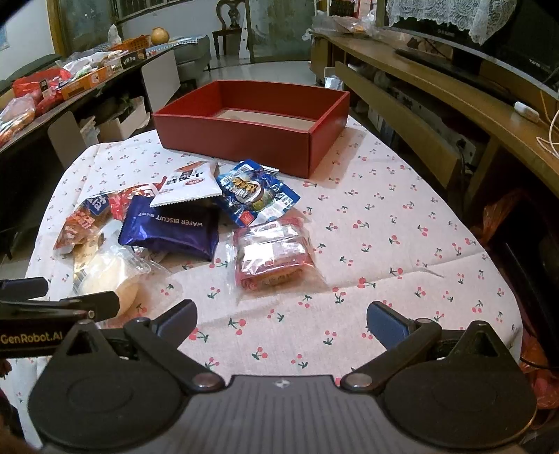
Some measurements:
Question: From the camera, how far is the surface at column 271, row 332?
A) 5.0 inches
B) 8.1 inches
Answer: B) 8.1 inches

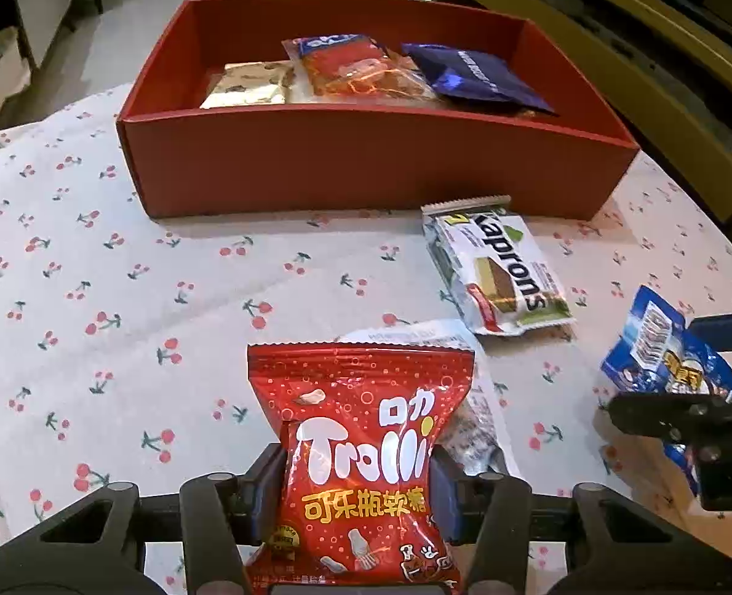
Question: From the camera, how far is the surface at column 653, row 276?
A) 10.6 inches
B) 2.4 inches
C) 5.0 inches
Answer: A) 10.6 inches

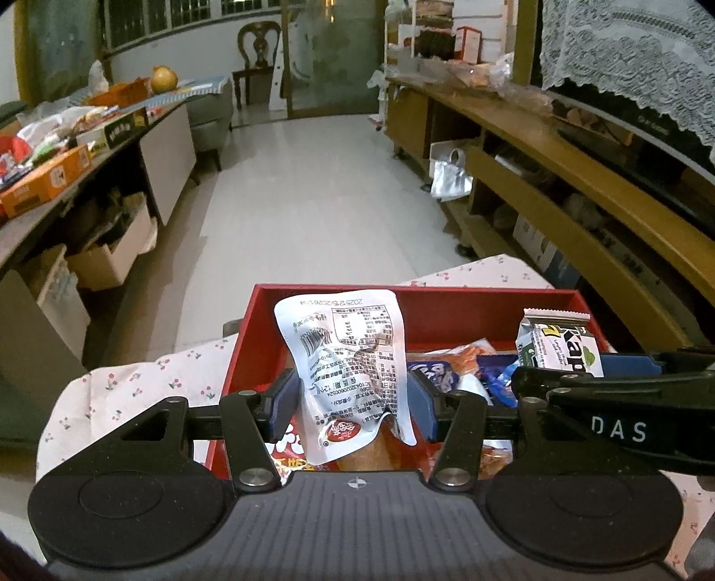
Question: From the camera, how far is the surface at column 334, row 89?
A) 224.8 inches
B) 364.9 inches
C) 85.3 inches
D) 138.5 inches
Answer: C) 85.3 inches

